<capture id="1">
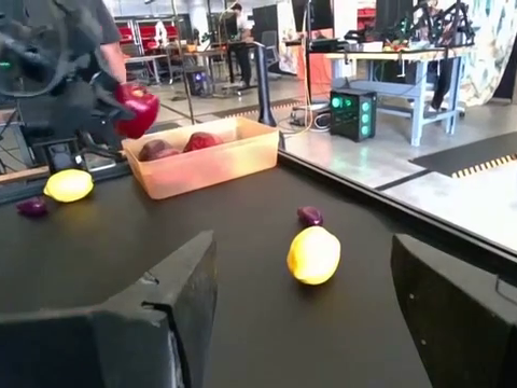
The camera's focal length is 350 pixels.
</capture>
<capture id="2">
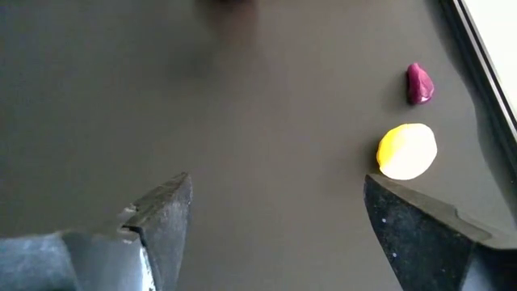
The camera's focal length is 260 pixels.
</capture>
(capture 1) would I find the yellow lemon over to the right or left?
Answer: left
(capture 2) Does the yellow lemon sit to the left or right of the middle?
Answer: right
